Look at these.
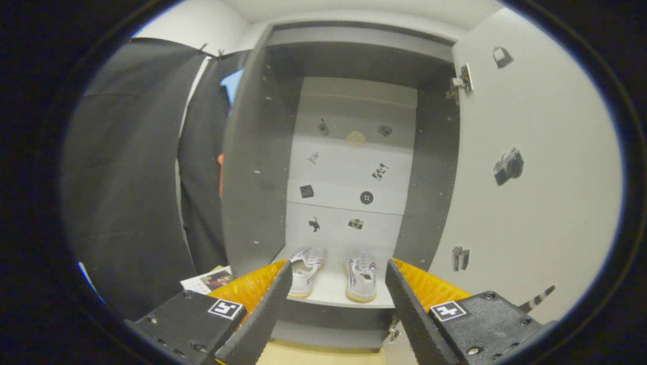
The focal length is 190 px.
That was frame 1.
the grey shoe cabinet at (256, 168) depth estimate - 35.4 centimetres
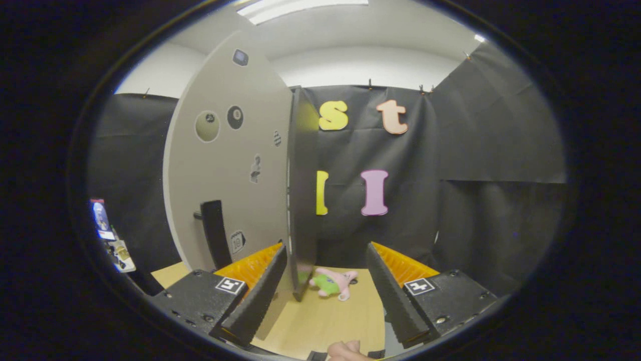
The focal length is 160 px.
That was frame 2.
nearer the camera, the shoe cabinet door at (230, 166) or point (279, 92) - the shoe cabinet door at (230, 166)
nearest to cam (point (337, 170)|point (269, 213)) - point (269, 213)
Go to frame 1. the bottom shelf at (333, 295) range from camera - 34.0 centimetres
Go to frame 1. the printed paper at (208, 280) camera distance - 55.5 centimetres
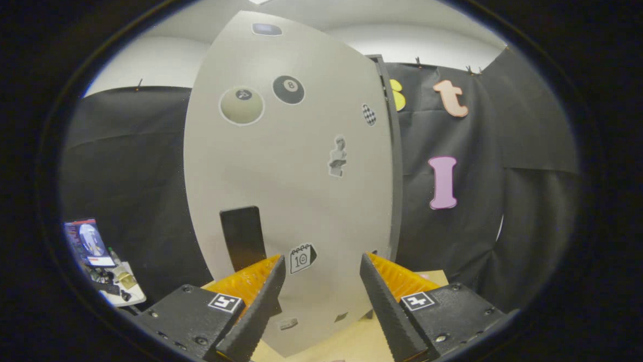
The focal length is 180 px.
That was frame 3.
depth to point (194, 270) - 82.3 centimetres
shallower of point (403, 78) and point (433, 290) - point (433, 290)
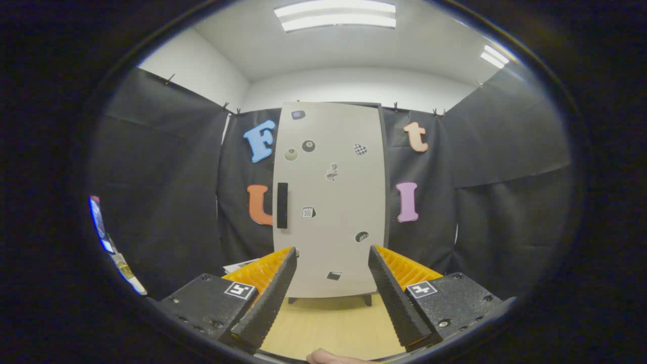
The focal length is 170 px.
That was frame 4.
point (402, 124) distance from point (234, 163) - 128.8 centimetres
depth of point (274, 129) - 105.5 centimetres
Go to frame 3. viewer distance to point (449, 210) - 76.6 centimetres
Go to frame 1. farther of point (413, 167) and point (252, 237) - point (413, 167)
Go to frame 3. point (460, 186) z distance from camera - 72.7 centimetres
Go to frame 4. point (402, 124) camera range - 108.0 centimetres
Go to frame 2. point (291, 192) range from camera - 45.4 centimetres
